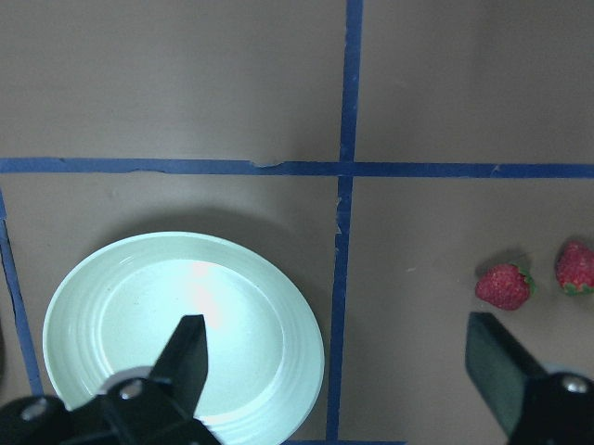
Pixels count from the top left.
Find the depth of point 564,208.
Roughly 296 mm.
I want to know how far point 380,57 is from the camera.
Roughly 264 mm.
What distance separates point 99,239 from point 564,208?
Roughly 322 mm.
Point 386,314 and point 38,126: which one is nearer to the camera?
Point 38,126.
distance camera point 311,244
Roughly 303 mm.
Please estimate how far point 122,87 lies from point 38,126.
Roughly 62 mm.
